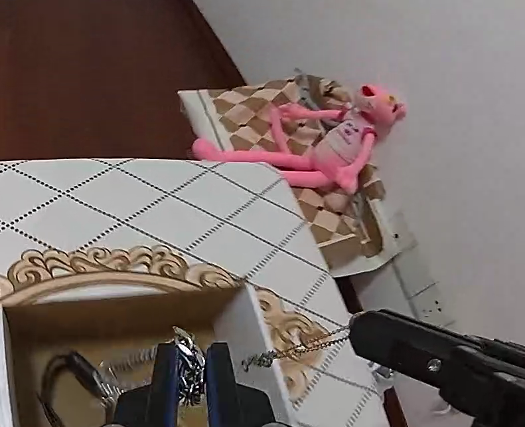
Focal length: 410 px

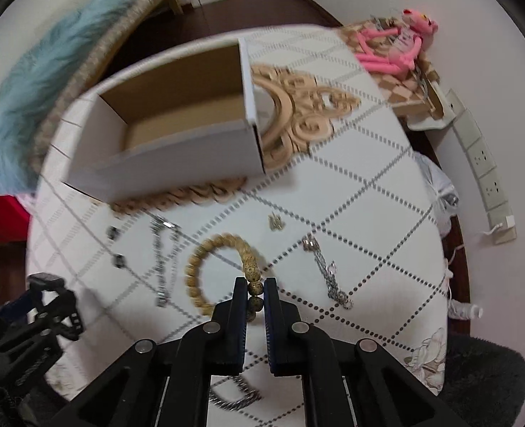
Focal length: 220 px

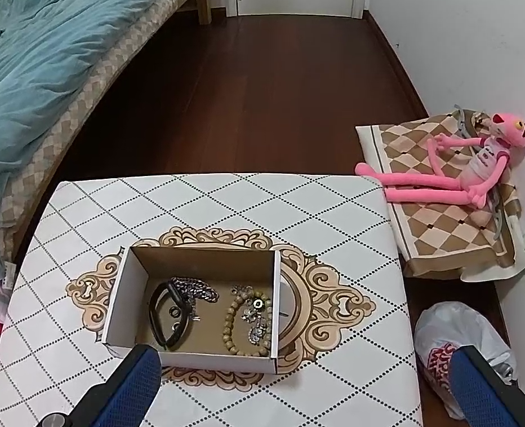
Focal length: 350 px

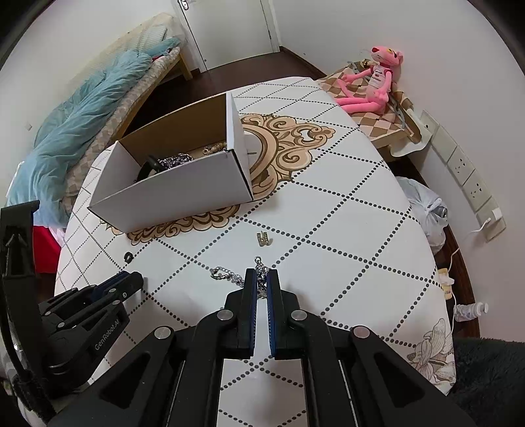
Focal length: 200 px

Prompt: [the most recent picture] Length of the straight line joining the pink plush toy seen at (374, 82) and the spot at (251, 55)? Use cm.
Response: Around 192 cm.

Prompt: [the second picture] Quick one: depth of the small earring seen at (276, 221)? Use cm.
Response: Around 18 cm.

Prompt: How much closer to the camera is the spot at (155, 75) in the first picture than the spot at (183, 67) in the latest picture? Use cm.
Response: 29 cm.

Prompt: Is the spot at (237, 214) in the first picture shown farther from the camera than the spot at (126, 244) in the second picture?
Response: Yes.

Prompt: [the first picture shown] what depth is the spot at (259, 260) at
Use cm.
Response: Around 41 cm.

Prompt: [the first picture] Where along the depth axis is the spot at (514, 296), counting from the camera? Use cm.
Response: Around 64 cm.

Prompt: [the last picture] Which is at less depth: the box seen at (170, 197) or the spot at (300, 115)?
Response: The box seen at (170, 197).

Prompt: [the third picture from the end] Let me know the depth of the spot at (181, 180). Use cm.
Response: Around 18 cm.

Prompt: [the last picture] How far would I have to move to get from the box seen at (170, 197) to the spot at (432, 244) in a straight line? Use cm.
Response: Around 64 cm.

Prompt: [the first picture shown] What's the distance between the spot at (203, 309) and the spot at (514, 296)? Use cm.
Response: Around 62 cm.

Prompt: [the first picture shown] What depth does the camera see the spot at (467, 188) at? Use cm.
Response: Around 72 cm.

